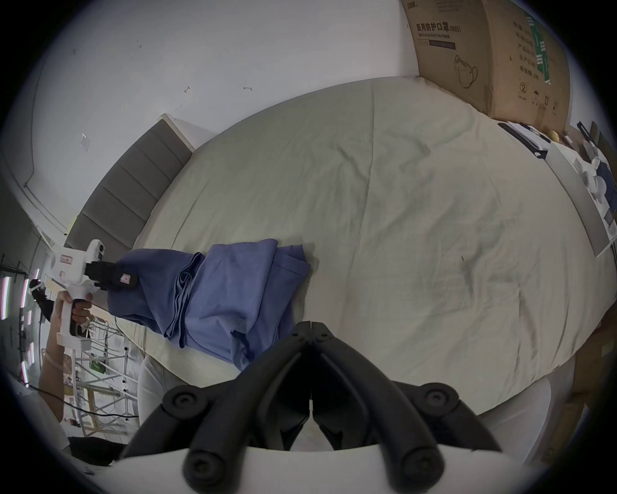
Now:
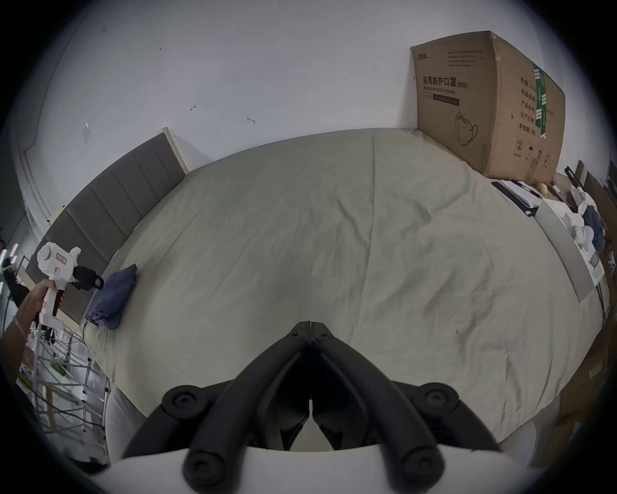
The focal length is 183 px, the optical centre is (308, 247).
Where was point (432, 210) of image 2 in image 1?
[432, 145]
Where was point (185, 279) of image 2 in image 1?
[203, 238]
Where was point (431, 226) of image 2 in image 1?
[432, 160]
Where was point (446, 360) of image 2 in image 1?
[452, 287]
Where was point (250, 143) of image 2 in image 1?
[251, 111]
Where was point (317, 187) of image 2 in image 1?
[317, 137]
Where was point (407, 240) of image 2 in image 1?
[406, 172]
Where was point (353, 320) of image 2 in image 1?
[355, 247]
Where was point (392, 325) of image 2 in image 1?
[393, 250]
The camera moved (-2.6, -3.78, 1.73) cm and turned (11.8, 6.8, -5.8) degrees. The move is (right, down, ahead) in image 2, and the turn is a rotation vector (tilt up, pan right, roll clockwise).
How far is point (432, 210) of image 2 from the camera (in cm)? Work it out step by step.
Same point in image 1: (432, 145)
Lens distortion: too large to triangulate
Depth by eye ≈ 30.3 cm
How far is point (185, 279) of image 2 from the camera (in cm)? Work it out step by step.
Same point in image 1: (203, 238)
Lens distortion: too large to triangulate
Depth by eye ≈ 31.1 cm
